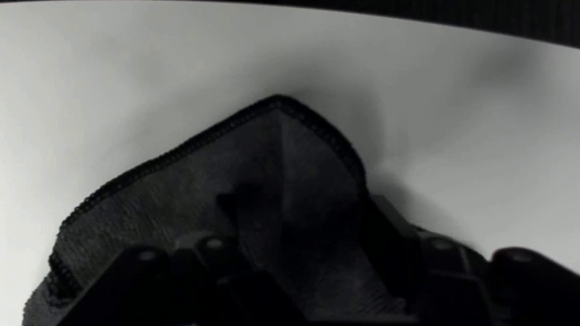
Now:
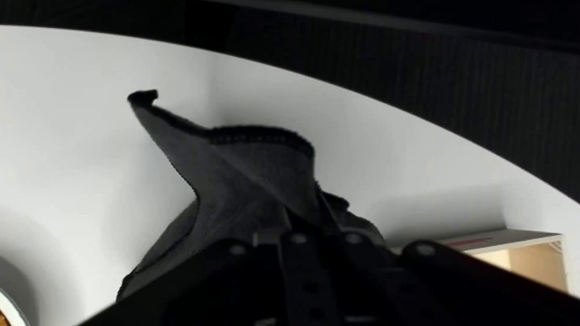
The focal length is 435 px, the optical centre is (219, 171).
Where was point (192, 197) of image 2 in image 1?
hidden
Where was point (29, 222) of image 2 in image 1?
out of view
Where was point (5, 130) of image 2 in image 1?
out of view
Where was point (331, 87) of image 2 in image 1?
[455, 39]
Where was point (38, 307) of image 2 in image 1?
out of view
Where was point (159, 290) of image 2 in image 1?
on the gripper
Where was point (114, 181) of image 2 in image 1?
hidden
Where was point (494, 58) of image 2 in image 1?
out of view
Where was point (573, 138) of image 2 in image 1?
out of view
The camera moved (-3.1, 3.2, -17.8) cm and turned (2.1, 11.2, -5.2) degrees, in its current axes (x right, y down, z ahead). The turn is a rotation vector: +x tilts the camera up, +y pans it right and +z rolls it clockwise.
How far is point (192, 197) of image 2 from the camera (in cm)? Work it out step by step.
In image 1: hidden, so can't triangulate
Depth by eye: about 37.9 cm
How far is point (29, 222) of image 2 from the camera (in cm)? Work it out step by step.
In image 1: out of view, so can't triangulate
Depth by eye: about 36.7 cm
